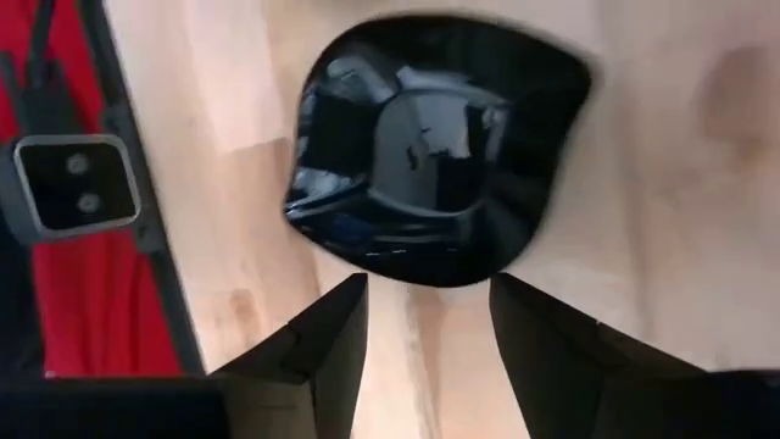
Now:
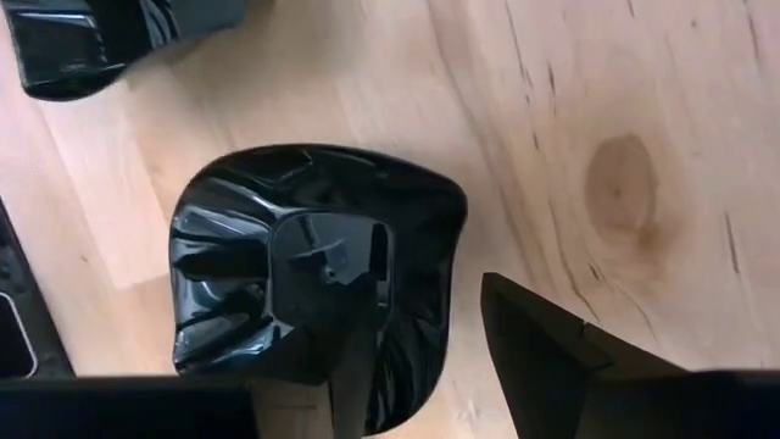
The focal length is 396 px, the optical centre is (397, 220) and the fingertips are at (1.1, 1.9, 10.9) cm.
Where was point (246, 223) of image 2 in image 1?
[373, 89]
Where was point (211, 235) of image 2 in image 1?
[341, 97]
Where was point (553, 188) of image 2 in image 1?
[670, 93]
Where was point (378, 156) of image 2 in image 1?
[516, 31]
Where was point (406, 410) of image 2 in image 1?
[487, 271]
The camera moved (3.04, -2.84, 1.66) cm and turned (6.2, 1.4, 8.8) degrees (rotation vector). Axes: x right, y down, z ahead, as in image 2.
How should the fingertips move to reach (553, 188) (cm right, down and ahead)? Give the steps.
In image 1: (670, 93)
Lens distortion: small
Without the rotation = (670, 93) rotated by (-6.2, -1.4, -8.8) degrees = (629, 103)
Shift in y = 103 - 188 = -85 px
Pixels from centre = 103 - 220 = -117 px
Depth = (focal length × move down - pixels from centre × move ahead) / shift = (396 × (-2.84) - (-117) × 1.66) / (-85) = (-1124.64 - (-194.22)) / (-85) = -930.42 / (-85) = 10.9 cm
Right of the camera = (x - centre x) × depth / focal length = (553 - 397) × 10.9 / 396 = 4.3 cm
Down from the camera = (y - centre y) × depth / focal length = (188 - 220) × 10.9 / 396 = -0.9 cm
Offset = (right, down, depth) - fingertips = (4.3, -0.9, 10.9) - (1.1, 1.9, 10.9) = (3.2, -2.8, 0.0) cm
Would the fingertips close on that exact spot? no
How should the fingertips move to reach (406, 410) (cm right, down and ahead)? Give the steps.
In image 1: (487, 271)
Lens distortion: small
Without the rotation = (487, 271) rotated by (-6.2, -1.4, -8.8) degrees = (489, 301)
Shift in y = 301 - 410 = -109 px
Pixels from centre = 301 - 220 = 81 px
Depth = (focal length × move down - pixels from centre × move ahead) / shift = (396 × (-2.84) - 81 × 1.66) / (-109) = (-1124.64 - 134.46) / (-109) = -1259.1 / (-109) = 11.6 cm
Right of the camera = (x - centre x) × depth / focal length = (406 - 397) × 11.6 / 396 = 0.3 cm
Down from the camera = (y - centre y) × depth / focal length = (410 - 220) × 11.6 / 396 = 5.6 cm
Offset = (right, down, depth) - fingertips = (0.3, 5.6, 11.6) - (1.1, 1.9, 10.9) = (-0.8, 3.7, 0.7) cm
Would the fingertips close on that exact spot? no
